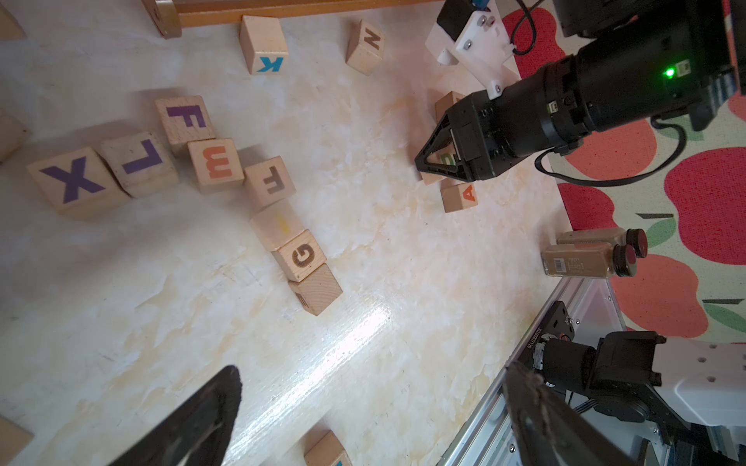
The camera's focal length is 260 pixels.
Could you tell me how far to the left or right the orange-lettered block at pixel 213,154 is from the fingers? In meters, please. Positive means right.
-0.110

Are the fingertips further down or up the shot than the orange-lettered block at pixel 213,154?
down

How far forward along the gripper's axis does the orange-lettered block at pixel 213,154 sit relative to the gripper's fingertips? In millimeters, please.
125

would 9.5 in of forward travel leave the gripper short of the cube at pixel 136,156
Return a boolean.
false

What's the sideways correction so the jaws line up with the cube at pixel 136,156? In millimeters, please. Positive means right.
-145

